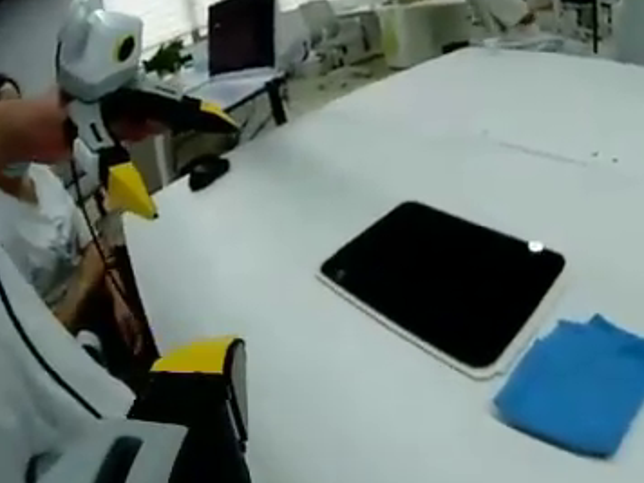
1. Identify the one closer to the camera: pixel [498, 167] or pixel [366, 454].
Pixel [366, 454]
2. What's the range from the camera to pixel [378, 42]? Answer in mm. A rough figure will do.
4182 millimeters
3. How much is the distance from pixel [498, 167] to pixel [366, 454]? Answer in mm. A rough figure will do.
425 millimeters
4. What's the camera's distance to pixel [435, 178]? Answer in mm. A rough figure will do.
527 millimeters
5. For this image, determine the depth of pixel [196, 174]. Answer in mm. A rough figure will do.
740 millimeters
